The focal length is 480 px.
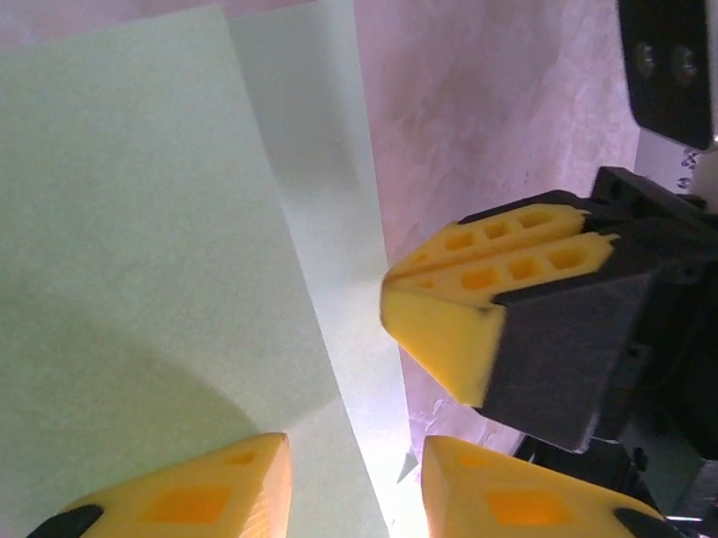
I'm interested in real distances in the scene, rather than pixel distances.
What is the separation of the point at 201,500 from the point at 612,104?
41.7 centimetres

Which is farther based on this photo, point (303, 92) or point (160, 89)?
point (303, 92)

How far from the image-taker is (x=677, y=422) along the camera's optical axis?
124mm

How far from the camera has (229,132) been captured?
0.109 m

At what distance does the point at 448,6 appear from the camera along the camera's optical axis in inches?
6.64

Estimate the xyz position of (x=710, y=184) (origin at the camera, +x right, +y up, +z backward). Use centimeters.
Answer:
(10.8, 2.6, -14.9)

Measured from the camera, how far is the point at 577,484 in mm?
70

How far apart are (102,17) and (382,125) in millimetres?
87

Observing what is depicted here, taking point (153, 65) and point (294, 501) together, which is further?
point (294, 501)

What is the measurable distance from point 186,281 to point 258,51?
0.055 metres

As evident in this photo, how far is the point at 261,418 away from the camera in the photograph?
13.7cm

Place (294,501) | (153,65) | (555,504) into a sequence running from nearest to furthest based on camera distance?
1. (555,504)
2. (153,65)
3. (294,501)

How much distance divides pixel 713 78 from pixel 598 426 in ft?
0.300

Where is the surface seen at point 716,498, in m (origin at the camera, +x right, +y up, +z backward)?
(0.090, -0.058, -0.120)

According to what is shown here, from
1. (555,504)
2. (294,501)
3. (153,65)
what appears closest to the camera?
(555,504)

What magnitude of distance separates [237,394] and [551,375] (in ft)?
0.270

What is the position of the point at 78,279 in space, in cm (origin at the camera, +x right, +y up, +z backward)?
(-5.3, -0.2, -8.9)

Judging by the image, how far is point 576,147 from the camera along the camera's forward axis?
1.086ft

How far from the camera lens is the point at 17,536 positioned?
0.089m

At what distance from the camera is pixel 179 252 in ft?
0.344

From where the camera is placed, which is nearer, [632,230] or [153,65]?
[153,65]

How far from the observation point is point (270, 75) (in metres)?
0.115

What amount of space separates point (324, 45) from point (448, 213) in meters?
0.095
